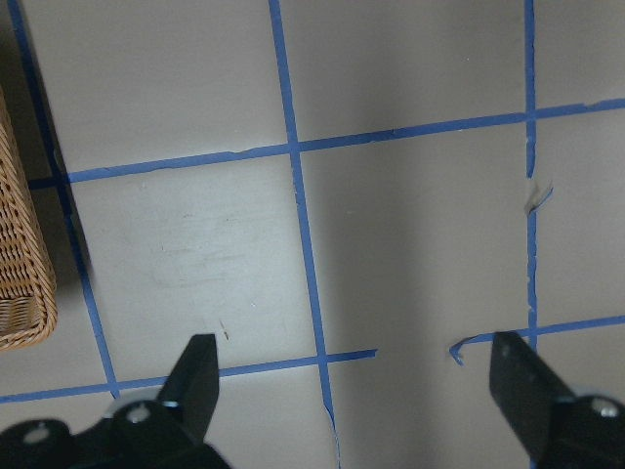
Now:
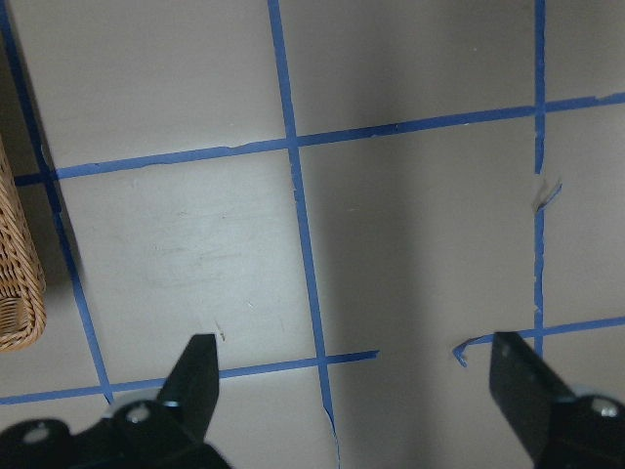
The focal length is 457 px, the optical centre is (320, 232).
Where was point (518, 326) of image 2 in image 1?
[512, 326]
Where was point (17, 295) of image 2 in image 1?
[28, 294]
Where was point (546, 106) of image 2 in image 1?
[536, 112]
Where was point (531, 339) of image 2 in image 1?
[526, 338]
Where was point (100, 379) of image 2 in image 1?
[107, 377]
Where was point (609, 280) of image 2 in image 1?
[601, 281]
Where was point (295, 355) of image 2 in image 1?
[296, 353]
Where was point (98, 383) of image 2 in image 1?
[105, 381]
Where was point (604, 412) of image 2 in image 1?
on the gripper
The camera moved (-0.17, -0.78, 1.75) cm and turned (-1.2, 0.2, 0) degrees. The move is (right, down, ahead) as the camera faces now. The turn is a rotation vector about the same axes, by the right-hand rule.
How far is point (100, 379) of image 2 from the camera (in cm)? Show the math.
In image 1: (107, 377)
Lens distortion: small
Corrected for the turn = (107, 377) rotated by (1.2, -0.2, 0) degrees = (106, 367)
Shift in y = 367 − 379 = -12 px
Pixels from centre = 367 − 232 = 135 px
Depth = (focal length × move down − pixels from centre × move ahead) / shift = (457 × (-0.78) − 135 × 1.75) / (-12) = (-356.46 − 236.25) / (-12) = -592.71 / (-12) = 49.4 cm
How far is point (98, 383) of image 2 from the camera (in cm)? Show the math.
In image 1: (105, 381)
Lens distortion: small
Corrected for the turn = (105, 381) rotated by (1.2, -0.2, 0) degrees = (104, 371)
Shift in y = 371 − 383 = -12 px
Pixels from centre = 371 − 232 = 139 px
Depth = (focal length × move down − pixels from centre × move ahead) / shift = (457 × (-0.78) − 139 × 1.75) / (-12) = (-356.46 − 243.25) / (-12) = -599.71 / (-12) = 50.0 cm
